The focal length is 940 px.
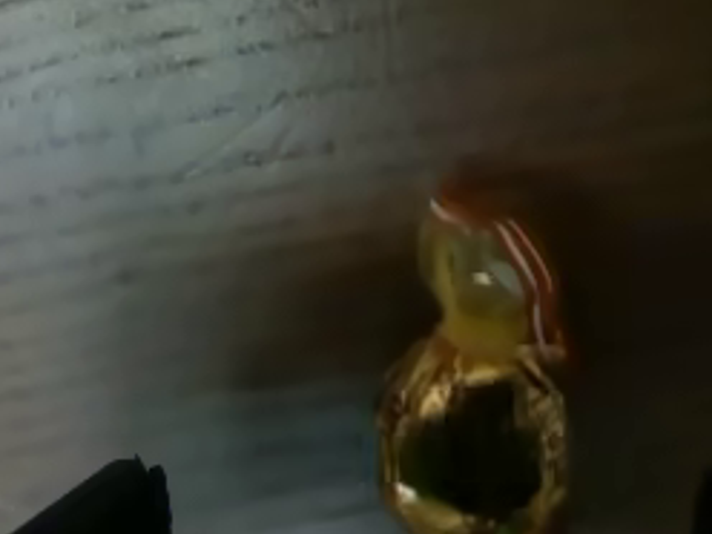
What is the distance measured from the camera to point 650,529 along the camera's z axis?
80 millimetres

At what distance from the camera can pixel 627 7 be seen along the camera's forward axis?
0.102 m

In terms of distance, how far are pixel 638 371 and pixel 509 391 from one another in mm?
24

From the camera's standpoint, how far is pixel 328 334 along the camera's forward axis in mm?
116

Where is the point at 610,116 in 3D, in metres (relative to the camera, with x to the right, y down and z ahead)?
(0.030, -0.017, 0.106)

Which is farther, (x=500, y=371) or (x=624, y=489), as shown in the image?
(x=624, y=489)

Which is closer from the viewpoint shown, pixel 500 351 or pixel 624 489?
pixel 500 351

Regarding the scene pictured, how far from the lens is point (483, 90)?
0.106 metres

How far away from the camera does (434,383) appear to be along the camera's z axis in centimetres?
10.1

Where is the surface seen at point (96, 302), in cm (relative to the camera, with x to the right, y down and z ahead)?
(-3.1, 0.4, 11.7)

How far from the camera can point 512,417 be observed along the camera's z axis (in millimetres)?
100

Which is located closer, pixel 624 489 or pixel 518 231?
pixel 518 231

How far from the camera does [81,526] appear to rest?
0.088 m

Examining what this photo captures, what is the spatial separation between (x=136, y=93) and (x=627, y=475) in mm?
76

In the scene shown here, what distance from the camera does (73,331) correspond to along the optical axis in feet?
0.389

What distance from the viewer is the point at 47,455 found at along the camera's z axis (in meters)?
0.124

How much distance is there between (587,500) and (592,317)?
0.082ft

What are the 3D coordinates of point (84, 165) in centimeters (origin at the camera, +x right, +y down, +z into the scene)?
(-3.1, -1.2, 11.2)

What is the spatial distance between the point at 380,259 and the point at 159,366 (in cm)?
3.0

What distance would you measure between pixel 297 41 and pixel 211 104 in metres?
0.012
